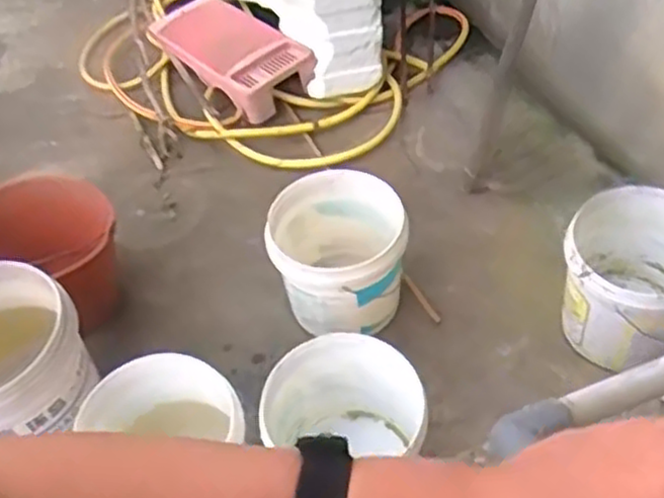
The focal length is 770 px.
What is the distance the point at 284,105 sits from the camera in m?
2.102

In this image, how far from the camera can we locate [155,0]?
97.81 inches

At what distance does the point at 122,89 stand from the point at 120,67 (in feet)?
0.313

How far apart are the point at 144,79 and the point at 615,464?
2.082 m

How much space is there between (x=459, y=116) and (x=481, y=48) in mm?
329

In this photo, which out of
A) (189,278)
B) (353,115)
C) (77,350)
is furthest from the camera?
(353,115)

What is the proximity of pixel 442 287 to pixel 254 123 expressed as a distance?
2.392 feet

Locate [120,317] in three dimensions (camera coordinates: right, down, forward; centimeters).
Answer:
(-49.3, 16.0, 179.4)

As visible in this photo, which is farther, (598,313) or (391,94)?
(391,94)

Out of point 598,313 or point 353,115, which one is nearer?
point 598,313

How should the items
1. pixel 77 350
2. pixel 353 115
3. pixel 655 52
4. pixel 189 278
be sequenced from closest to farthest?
pixel 77 350, pixel 655 52, pixel 189 278, pixel 353 115

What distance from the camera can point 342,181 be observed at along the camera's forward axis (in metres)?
1.587

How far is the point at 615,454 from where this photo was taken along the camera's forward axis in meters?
0.317

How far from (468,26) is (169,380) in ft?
5.062

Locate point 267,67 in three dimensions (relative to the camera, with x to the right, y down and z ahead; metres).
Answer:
(-0.174, -0.492, 2.079)

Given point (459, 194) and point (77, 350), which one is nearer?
point (77, 350)

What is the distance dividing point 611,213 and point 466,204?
40.8 centimetres

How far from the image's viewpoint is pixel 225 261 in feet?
5.964

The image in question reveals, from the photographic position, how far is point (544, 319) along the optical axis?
1.603 m

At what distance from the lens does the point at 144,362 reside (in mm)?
1270

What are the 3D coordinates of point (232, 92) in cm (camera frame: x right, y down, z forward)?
(-27.5, -43.2, 212.0)

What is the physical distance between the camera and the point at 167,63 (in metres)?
2.250

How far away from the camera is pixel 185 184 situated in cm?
197.3
